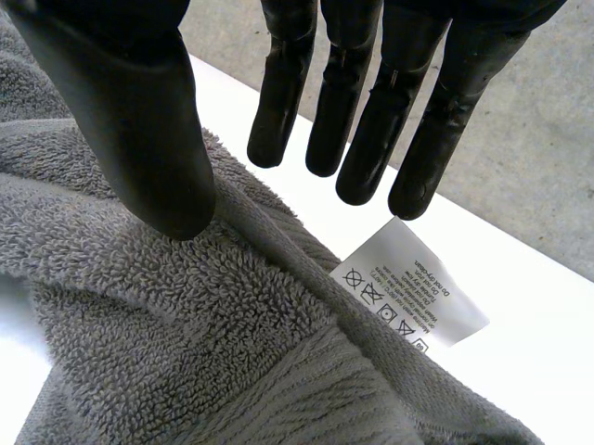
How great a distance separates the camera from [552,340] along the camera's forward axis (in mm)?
389

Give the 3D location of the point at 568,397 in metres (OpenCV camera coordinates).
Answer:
(0.255, 0.165, 0.337)

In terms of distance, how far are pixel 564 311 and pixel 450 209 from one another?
19.5 cm

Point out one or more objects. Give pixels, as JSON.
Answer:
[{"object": "label", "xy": [409, 292]}]

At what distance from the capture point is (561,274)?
1.650ft

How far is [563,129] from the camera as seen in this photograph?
1.613 ft

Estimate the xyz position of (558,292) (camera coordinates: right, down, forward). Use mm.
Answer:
(340, 94, 465)

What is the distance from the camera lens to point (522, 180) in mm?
530

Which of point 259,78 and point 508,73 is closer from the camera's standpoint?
point 508,73

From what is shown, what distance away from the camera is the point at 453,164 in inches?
22.62

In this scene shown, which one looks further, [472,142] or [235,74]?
[235,74]

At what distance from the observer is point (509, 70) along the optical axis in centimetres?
50.9

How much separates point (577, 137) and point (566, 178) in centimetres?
5.6

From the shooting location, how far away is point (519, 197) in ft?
1.762

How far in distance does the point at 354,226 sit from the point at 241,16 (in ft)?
1.762

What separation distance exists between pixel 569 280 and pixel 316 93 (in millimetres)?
493

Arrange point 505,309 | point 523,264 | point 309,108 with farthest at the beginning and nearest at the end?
point 309,108, point 523,264, point 505,309

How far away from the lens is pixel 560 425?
0.310 m
